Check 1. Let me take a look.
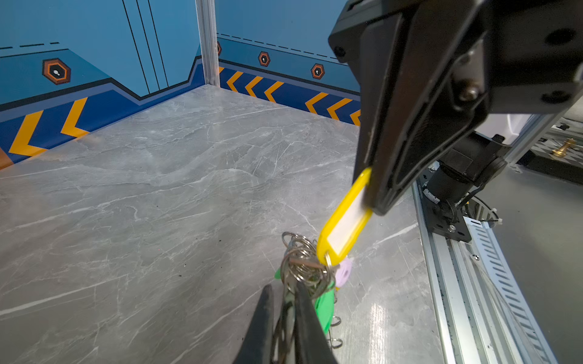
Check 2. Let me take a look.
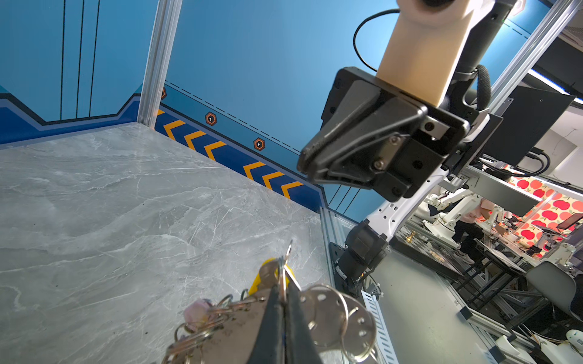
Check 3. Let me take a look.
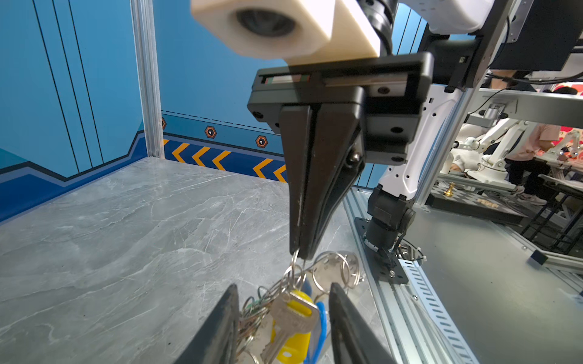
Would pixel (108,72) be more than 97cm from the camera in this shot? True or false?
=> false
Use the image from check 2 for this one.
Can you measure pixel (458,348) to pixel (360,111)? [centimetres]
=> 70.8cm
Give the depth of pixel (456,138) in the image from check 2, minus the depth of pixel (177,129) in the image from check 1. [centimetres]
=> -37.3cm
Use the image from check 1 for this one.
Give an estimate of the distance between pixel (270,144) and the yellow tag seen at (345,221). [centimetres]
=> 44.0cm
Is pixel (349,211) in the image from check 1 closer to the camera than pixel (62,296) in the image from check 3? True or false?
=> true
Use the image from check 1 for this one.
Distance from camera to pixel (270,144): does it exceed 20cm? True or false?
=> true
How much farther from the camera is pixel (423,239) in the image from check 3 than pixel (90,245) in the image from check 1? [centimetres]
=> 28.7cm
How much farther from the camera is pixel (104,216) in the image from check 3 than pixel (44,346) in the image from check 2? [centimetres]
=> 23.0cm
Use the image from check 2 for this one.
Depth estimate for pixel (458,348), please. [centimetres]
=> 52.0cm
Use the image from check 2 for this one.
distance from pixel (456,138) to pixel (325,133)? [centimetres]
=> 9.2cm
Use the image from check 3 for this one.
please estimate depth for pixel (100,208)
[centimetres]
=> 46.3cm
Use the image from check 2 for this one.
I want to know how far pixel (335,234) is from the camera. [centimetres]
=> 69.2cm
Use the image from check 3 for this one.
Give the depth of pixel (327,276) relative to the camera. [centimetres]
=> 12.7cm
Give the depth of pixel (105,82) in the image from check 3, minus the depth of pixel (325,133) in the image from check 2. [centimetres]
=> 45.4cm
